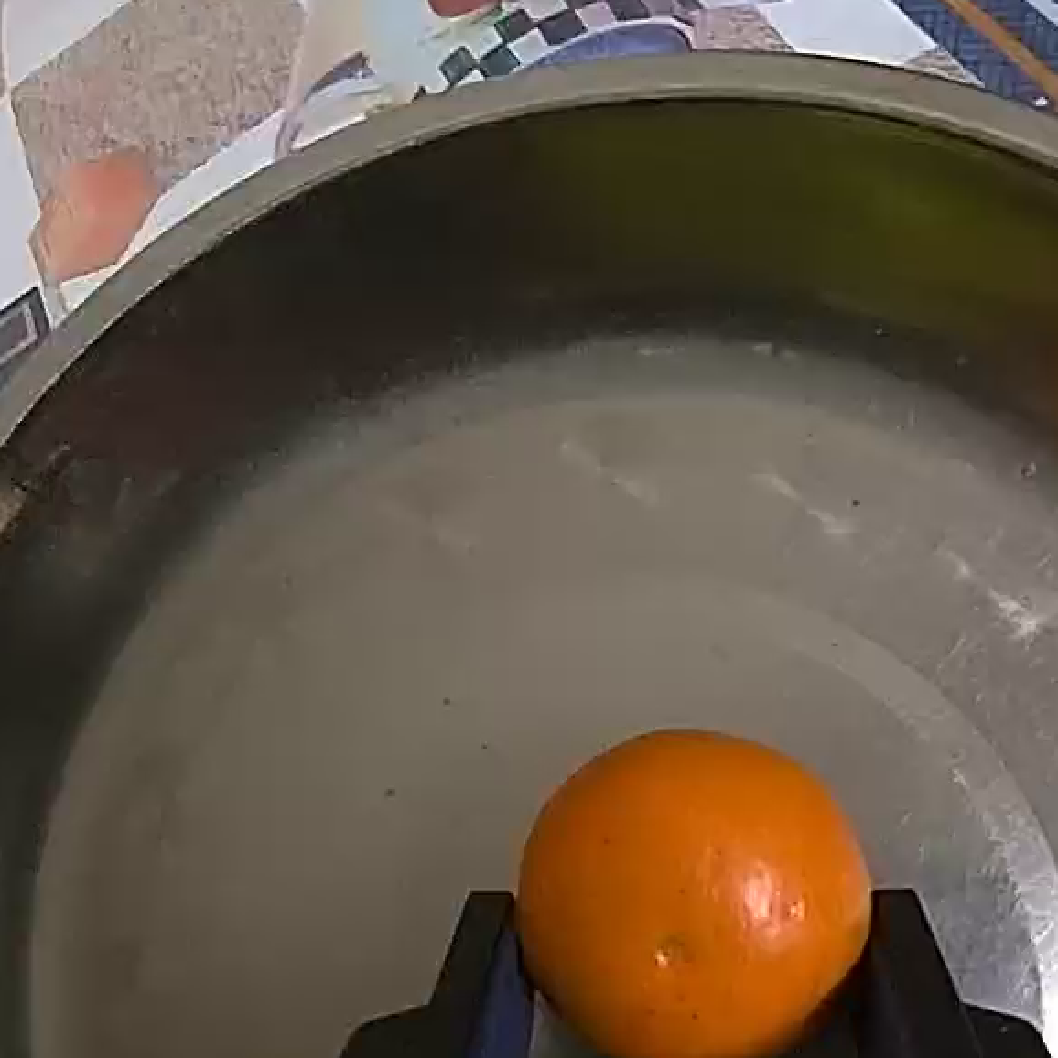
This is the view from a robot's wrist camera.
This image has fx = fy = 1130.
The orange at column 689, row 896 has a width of 0.034 m.
